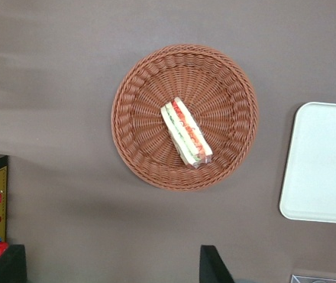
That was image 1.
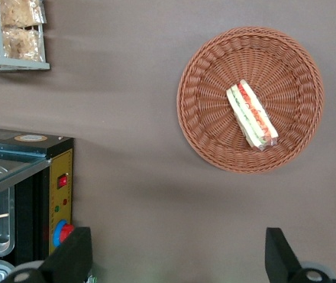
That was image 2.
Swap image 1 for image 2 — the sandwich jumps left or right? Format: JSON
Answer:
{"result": "right"}
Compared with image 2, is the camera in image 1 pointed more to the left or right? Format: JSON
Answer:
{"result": "right"}
